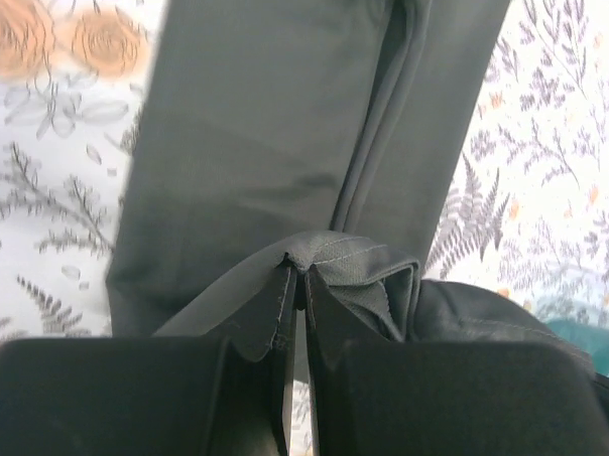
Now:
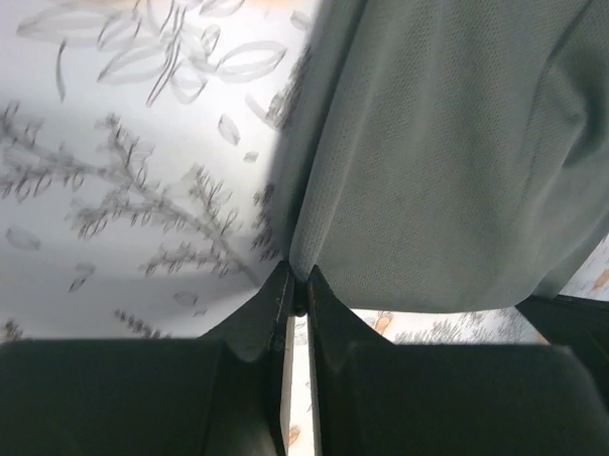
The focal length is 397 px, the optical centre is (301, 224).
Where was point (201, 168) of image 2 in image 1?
[75, 178]
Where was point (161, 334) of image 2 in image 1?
[54, 301]
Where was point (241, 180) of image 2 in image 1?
[106, 187]
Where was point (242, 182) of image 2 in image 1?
[107, 189]
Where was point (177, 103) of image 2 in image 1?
[57, 136]
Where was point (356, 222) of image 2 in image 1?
[204, 223]
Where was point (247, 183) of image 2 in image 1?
[111, 190]
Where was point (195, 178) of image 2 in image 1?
[72, 184]
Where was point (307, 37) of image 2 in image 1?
[142, 97]
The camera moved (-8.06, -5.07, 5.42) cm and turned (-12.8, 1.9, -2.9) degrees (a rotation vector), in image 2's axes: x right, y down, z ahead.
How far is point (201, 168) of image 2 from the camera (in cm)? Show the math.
In image 1: (75, 178)
Lens distortion: small
Without the rotation = (75, 178) rotated by (12.8, -1.9, 2.9) degrees = (49, 69)
Parallax in x = 49 − 201 = -152 px
Pixels from centre = 49 − 301 = -252 px
Depth = (focal length × move right − pixels from centre × move ahead) ÷ parallax = (397 × (-8.06) − (-252) × 5.42) ÷ (-152) = (-3199.82 − (-1365.84)) ÷ (-152) = -1833.98 ÷ (-152) = 12.1 cm
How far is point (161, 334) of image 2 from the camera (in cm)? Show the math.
In image 1: (54, 301)
Lens distortion: small
Without the rotation = (54, 301) rotated by (12.8, -1.9, 2.9) degrees = (38, 199)
Parallax in y = 199 − 334 = -135 px
Pixels from centre = 199 − 224 = -25 px
Depth = (focal length × move down − pixels from centre × move ahead) ÷ parallax = (397 × (-5.07) − (-25) × 5.42) ÷ (-135) = (-2012.79 − (-135.5)) ÷ (-135) = -1877.29 ÷ (-135) = 13.9 cm
